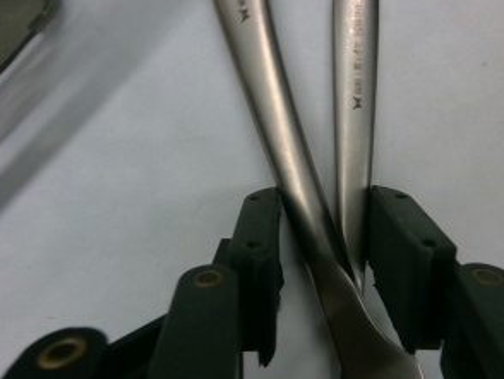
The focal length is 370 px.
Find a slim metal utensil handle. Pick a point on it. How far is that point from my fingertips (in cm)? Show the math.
Where the fingertips would meet: pixel (328, 213), depth ≈ 11.2 cm
Slim metal utensil handle: pixel (357, 108), depth ≈ 10.5 cm
Ahead = object depth − fingertip depth = 10.5 − 11.2 = -0.7 cm
Right of the fingertips ≈ 0.7 cm
Down from the fingertips ≈ -3.0 cm
Distance = √(ahead² + right² + down²) = √((-0.7)² + 0.7² + (-3.0)²) = 3.2 cm
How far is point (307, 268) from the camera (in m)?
0.097
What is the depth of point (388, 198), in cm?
8.6
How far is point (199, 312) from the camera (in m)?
0.058
